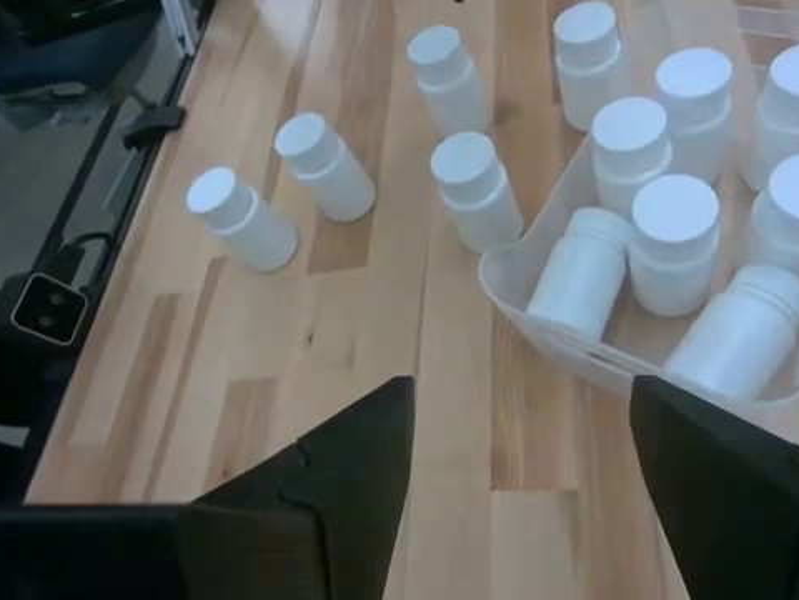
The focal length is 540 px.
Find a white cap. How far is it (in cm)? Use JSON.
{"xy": [598, 32], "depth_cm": 30.4}
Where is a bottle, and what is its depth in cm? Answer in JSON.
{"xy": [310, 144], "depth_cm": 32.8}
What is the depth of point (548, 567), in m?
0.250
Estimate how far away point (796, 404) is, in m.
0.250
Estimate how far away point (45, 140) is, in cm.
231.8
